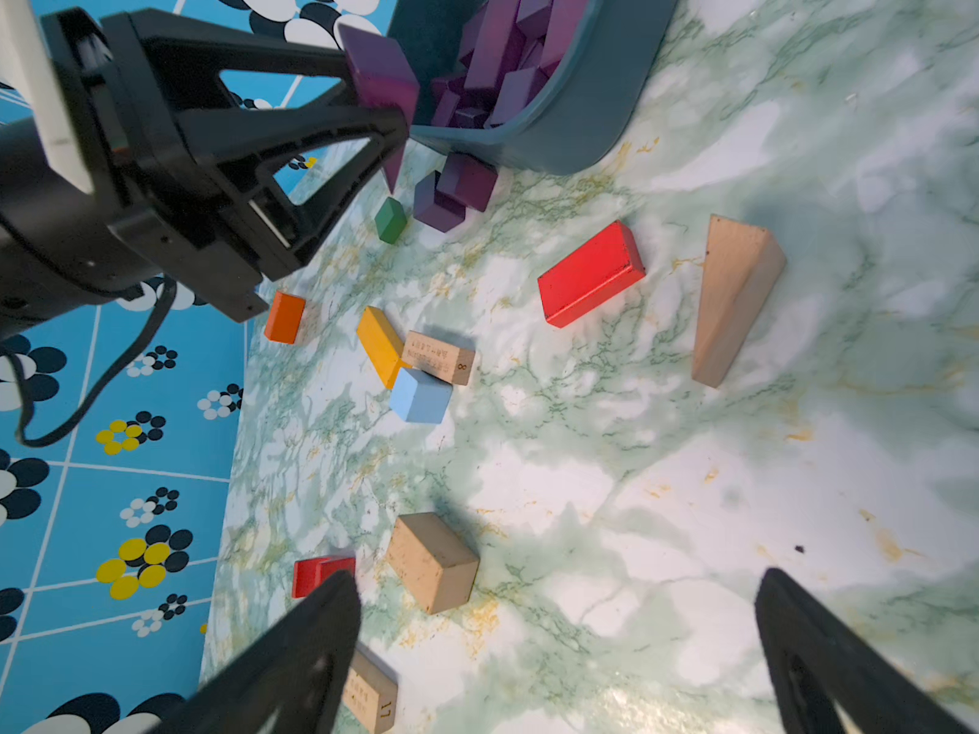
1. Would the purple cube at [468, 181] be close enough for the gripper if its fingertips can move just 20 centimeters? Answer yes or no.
No
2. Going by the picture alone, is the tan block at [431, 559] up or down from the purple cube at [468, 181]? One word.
Down
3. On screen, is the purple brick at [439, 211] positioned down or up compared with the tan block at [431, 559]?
Up
